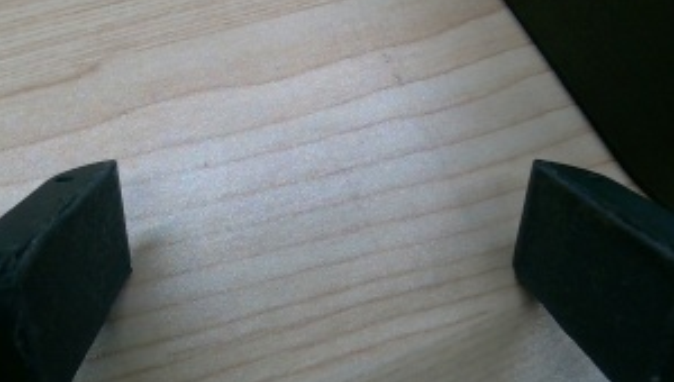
Operator: How far does the camera sit from the spot at <416, 7>? Roughly is fine.
Robot: 13 centimeters
Operator: Tell me if the spot at <176, 380> is farther away than the spot at <376, 131>.
Robot: no
Operator: What is the distance between the camera and the spot at <479, 205>? Roughly is fine.
Robot: 11 centimeters
Operator: i need the depth for the spot at <401, 246>
Roughly is fine.
Robot: 10 centimeters
Operator: Tell me how far into the scene the spot at <142, 237> sits, measured from the camera. Roughly is fine.
Robot: 10 centimeters
